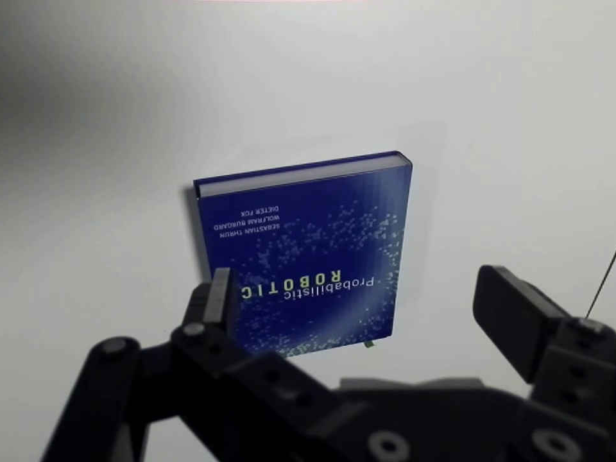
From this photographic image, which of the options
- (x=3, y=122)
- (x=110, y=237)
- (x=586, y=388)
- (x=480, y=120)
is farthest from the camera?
(x=480, y=120)

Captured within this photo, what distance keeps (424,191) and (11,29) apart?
1.335 feet

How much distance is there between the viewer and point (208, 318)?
0.118 m

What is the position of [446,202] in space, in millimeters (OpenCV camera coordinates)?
(154, -32, 511)

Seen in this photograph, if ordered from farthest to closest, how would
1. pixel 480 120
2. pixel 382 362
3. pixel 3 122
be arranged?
pixel 382 362 > pixel 480 120 > pixel 3 122

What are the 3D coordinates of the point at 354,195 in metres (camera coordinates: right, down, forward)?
(0.044, -0.034, 0.428)

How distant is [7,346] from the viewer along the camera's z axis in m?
0.453

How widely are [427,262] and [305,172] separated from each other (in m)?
0.220

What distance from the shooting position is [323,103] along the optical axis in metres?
0.408

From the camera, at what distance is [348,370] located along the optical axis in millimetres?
628

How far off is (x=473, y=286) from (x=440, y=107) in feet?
0.865

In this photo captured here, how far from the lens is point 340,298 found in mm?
498

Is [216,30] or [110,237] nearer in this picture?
[216,30]

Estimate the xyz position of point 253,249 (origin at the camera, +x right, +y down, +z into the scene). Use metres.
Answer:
(-0.054, 0.018, 0.429)

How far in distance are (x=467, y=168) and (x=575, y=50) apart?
0.473ft

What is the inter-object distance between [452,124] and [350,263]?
0.575 ft

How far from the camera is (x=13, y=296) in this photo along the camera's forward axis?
424 millimetres

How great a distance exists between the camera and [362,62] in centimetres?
39.7

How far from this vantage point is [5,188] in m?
0.367

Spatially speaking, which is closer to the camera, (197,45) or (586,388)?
(586,388)

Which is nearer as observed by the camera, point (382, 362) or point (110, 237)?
point (110, 237)

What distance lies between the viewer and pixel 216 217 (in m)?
0.399
